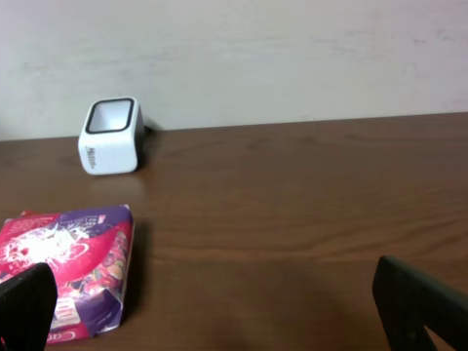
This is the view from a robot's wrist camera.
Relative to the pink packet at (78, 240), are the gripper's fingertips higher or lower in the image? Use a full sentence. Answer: The gripper's fingertips are lower in the image.
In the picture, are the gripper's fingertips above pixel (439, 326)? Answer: Yes.
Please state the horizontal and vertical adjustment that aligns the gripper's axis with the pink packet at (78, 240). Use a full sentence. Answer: The alignment correction needed for the pink packet at (78, 240) in gripper coordinates is 0.115 m left and 0.096 m down.
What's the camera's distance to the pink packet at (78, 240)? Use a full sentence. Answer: Along the camera's viewing axis, the pink packet at (78, 240) is 0.276 m out.
